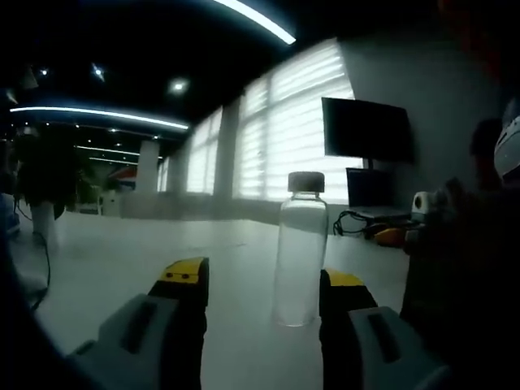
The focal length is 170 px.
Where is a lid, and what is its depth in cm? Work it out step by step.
Position in the image: (302, 182)
Edge pixels: (288, 182), (324, 182)
Size in the image = 324 - 288 = 36 px
True size ≈ 4.6 cm
Depth = focal length · true size / size in the image = 170 · 4.6 / 36 = 21.7 cm
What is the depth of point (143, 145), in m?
3.990
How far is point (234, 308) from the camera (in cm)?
22.9
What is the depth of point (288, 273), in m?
0.204
